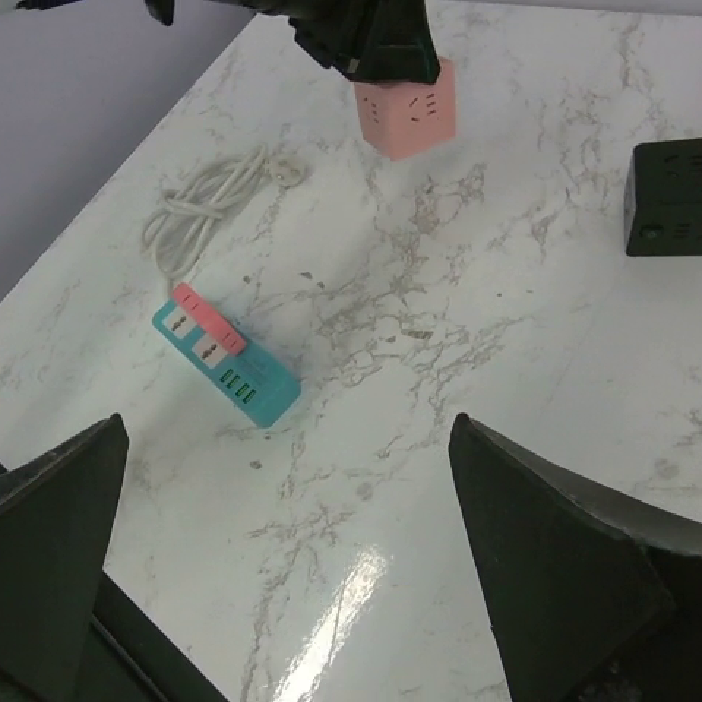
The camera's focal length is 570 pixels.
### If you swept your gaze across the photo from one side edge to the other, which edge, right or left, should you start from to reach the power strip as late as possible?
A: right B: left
A

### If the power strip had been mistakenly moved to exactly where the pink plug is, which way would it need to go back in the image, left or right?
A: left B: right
A

